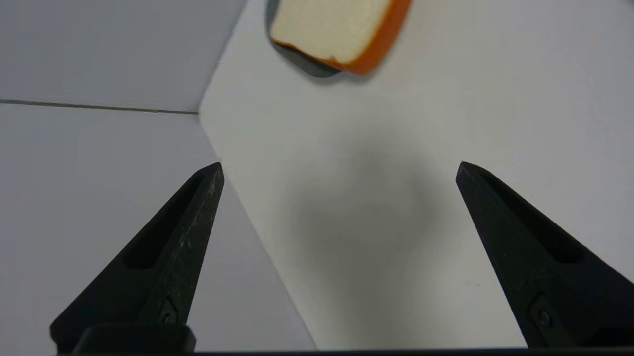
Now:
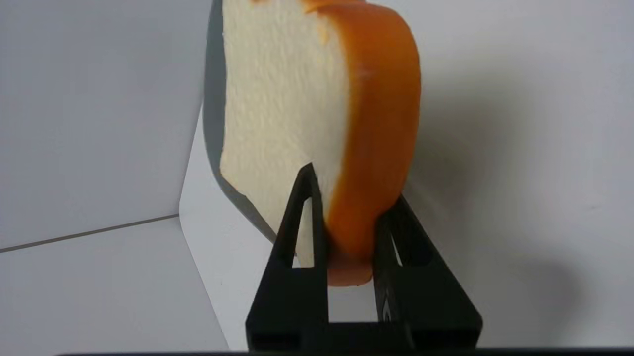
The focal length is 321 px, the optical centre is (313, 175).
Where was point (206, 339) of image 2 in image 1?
[227, 196]
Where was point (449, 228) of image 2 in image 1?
[424, 51]
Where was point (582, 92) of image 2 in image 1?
out of view
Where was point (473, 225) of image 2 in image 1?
[437, 44]
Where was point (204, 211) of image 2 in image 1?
[233, 99]
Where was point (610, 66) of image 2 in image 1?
out of view
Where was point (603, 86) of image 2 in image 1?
out of view
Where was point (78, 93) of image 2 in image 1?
out of view
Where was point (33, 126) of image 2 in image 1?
out of view
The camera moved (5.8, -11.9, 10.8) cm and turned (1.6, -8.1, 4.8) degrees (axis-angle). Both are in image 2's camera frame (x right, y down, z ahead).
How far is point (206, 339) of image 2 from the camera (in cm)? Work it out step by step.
Same point in image 1: (227, 196)
Lens distortion: small
Without the rotation = (227, 196) rotated by (-1.6, 8.1, -4.8) degrees = (276, 209)
Parallax in y = 209 - 339 = -130 px
Pixels from centre = 209 - 175 = 34 px
Depth = (focal length * move down - pixels from centre * move ahead) / parallax = (321 * (-11.9) - 34 * 10.8) / (-130) = (-3819.9 - 367.2) / (-130) = -4187.1 / (-130) = 32.2 cm
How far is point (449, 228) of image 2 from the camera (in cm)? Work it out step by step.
Same point in image 1: (424, 51)
Lens distortion: small
Without the rotation = (424, 51) rotated by (-1.6, 8.1, -4.8) degrees = (465, 43)
Parallax in y = 43 - 228 = -185 px
Pixels from centre = 43 - 175 = -132 px
Depth = (focal length * move down - pixels from centre * move ahead) / parallax = (321 * (-11.9) - (-132) * 10.8) / (-185) = (-3819.9 - (-1425.6)) / (-185) = -2394.3 / (-185) = 12.9 cm
